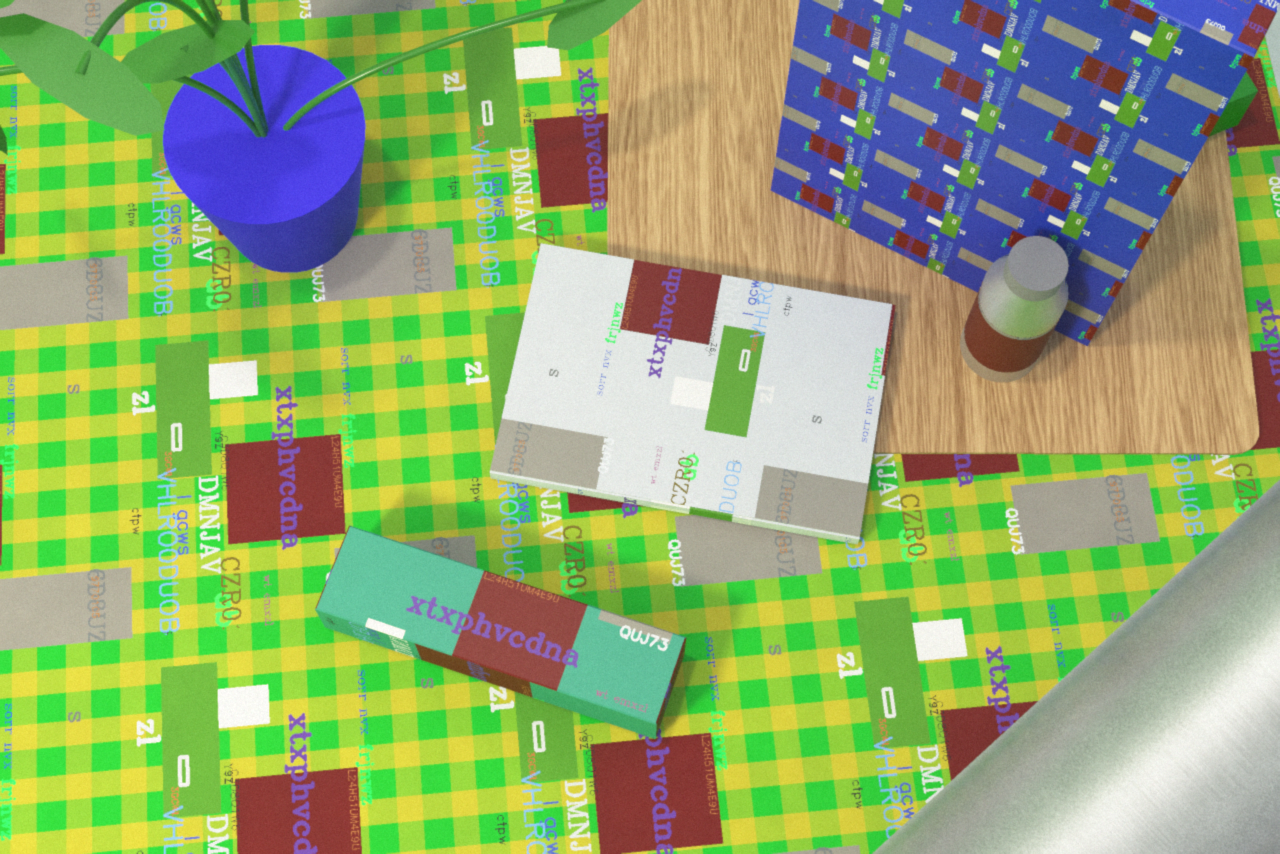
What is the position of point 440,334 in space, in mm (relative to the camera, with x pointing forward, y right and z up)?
(1095, -110, 51)

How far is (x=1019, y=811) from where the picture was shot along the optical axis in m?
0.515

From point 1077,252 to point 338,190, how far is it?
1.239 feet

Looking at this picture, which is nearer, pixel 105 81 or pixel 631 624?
pixel 105 81

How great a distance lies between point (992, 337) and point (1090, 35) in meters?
0.227

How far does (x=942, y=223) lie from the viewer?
1.055m

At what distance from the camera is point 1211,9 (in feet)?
2.656

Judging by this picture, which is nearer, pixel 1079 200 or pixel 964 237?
pixel 1079 200

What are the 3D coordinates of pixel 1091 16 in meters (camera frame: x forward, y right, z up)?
(0.834, 0.189, 0.172)

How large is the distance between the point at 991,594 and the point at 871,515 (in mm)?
75

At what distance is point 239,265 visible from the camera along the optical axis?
1.108m

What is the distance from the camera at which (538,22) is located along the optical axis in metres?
1.163

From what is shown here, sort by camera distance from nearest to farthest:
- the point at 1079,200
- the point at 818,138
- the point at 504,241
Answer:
the point at 1079,200 < the point at 818,138 < the point at 504,241

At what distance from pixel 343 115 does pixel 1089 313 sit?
407 mm

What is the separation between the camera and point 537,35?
1160mm

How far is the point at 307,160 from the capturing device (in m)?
1.026

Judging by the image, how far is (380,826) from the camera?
1.003 meters
